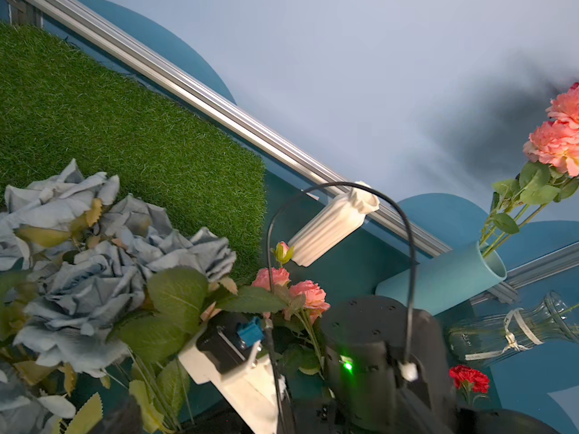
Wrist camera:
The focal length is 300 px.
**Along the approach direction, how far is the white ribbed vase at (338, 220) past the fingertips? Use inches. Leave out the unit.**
13.8

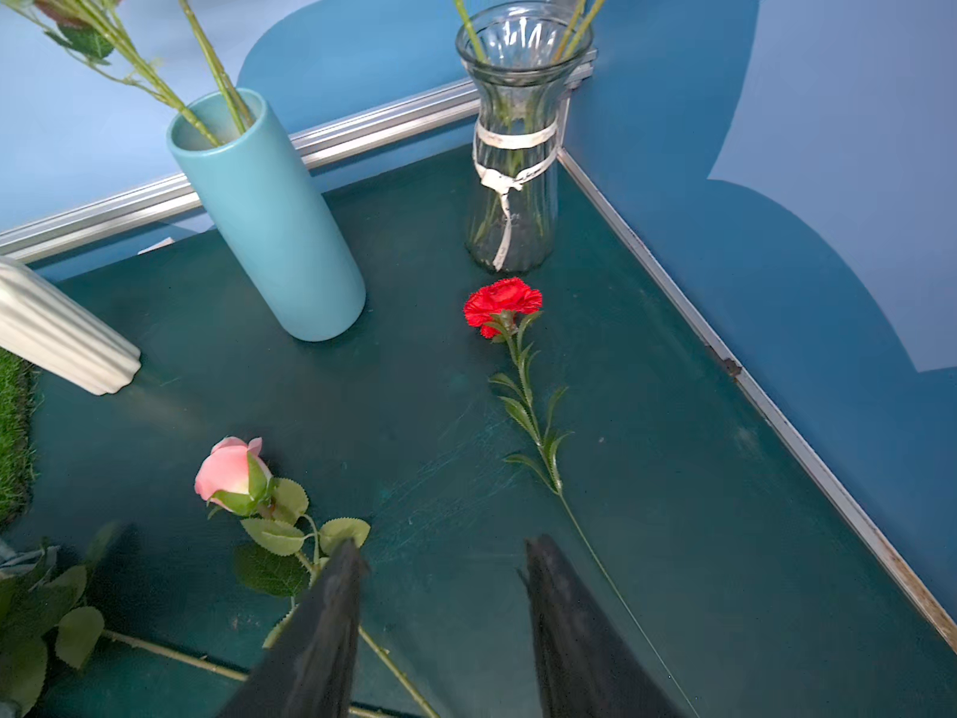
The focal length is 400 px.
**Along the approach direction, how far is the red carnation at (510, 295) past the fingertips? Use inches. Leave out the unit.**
11.8

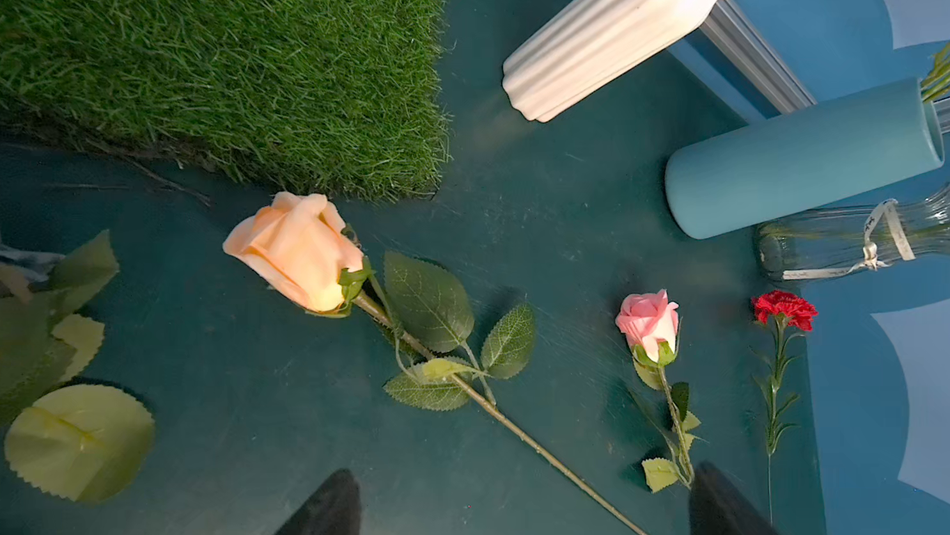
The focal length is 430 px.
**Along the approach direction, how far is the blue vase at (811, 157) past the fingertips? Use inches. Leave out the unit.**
11.1

